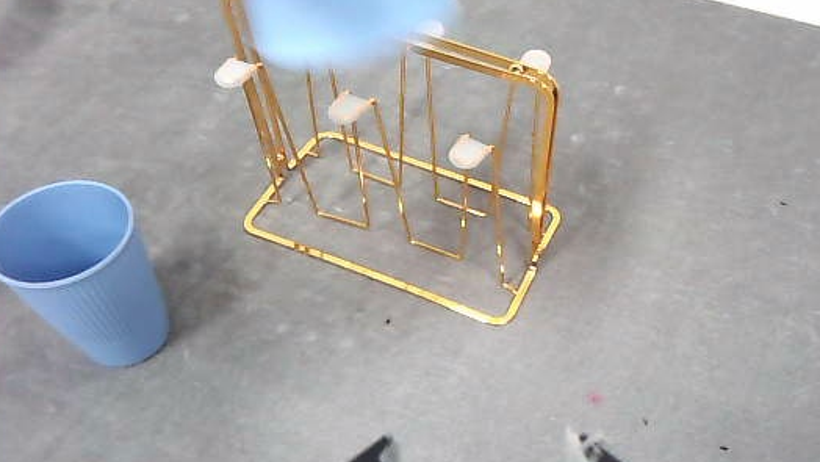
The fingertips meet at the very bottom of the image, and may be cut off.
the pale blue ribbed plastic cup at (63, 245) offset from the gripper tips along pointing direction:
32.4 cm
the pale blue ribbed plastic cup at (63, 245) lateral side vs the fingertips:
left
